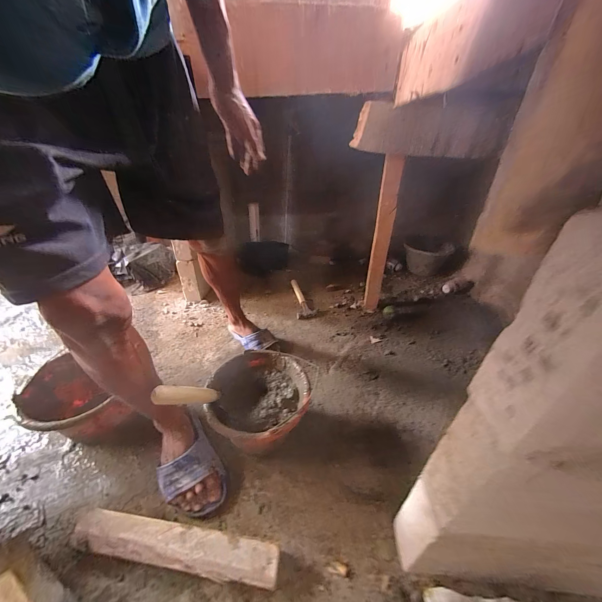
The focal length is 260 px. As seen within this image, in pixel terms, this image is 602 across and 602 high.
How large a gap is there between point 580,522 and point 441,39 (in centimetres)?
71.4

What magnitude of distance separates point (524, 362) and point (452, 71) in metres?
0.42

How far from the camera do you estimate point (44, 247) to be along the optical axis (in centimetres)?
28.1

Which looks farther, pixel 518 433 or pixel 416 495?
pixel 416 495

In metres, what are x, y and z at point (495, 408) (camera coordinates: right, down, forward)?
(0.191, 0.105, 0.251)

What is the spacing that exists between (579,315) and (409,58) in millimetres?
743

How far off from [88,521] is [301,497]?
409 mm

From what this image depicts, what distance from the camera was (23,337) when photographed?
976 mm

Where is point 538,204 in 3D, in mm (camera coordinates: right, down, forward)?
(179, -73, 193)

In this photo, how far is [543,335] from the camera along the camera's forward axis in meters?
0.20

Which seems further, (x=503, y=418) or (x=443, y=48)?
(x=443, y=48)

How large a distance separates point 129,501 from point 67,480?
0.577 ft

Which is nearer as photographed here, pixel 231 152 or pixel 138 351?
pixel 138 351

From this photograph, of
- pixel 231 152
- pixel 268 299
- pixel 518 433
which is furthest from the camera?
pixel 268 299

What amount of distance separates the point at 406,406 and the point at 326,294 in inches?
26.08

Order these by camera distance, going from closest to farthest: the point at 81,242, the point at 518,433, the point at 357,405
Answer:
the point at 518,433 < the point at 81,242 < the point at 357,405

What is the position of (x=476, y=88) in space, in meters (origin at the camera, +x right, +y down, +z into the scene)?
(0.473, -0.574, 0.690)

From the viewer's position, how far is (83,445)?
640 millimetres

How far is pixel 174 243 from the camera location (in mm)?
1026

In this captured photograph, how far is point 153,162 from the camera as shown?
1.576ft

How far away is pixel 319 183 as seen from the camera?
1.36 metres

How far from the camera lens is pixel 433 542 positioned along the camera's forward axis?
1.193 ft

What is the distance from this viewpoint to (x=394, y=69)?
28.25 inches
